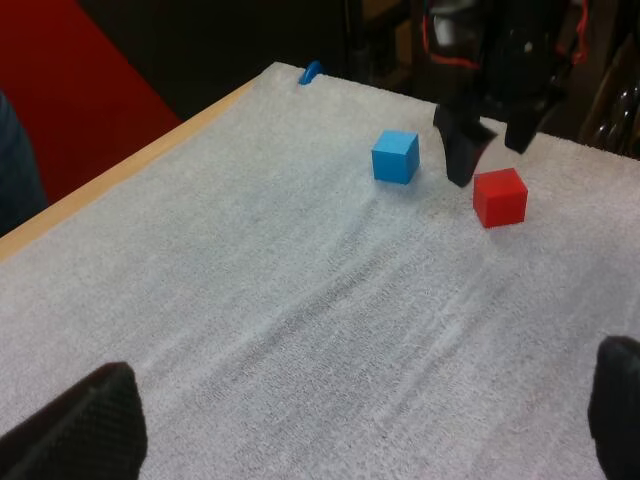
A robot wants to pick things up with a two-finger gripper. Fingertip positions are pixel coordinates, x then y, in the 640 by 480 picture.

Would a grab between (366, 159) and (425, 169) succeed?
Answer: Yes

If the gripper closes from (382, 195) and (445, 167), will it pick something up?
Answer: No

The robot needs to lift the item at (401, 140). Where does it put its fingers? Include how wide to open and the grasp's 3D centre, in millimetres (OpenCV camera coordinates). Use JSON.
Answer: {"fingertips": [[369, 157], [424, 167]], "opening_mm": 62, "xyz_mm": [66, -92, 635]}

